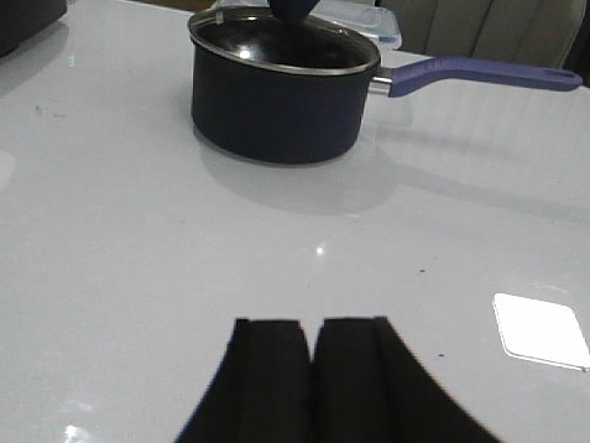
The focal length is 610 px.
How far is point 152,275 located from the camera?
38.3 centimetres

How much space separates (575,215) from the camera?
53.8 centimetres

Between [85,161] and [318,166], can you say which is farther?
[318,166]

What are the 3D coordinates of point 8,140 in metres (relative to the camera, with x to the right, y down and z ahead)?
(-0.231, -0.065, 0.493)

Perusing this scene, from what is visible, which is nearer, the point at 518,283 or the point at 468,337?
the point at 468,337

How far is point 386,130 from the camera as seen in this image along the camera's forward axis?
0.630 metres

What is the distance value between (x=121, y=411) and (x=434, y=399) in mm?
240

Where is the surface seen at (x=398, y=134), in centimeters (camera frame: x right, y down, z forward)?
(10.8, -9.1, 62.9)

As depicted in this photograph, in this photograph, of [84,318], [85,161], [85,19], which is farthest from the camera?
[85,19]

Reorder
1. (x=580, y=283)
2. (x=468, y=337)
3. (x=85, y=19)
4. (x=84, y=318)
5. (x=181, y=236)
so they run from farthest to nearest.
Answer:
1. (x=85, y=19)
2. (x=580, y=283)
3. (x=181, y=236)
4. (x=468, y=337)
5. (x=84, y=318)

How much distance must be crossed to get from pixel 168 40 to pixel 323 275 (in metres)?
0.472

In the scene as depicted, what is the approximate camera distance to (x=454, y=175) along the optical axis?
0.570 m

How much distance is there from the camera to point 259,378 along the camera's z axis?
0.097 meters

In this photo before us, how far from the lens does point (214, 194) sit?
1.554ft

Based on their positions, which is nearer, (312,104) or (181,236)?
(181,236)

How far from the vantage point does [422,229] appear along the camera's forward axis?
1.569ft

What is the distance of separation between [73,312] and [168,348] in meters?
0.059

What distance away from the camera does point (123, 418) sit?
0.295m

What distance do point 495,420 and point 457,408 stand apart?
0.872ft

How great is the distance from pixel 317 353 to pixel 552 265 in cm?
40.5

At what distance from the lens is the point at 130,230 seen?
419mm

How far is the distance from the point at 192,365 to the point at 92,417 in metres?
0.056

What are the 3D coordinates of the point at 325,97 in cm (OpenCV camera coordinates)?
(2.6, -10.3, 50.1)
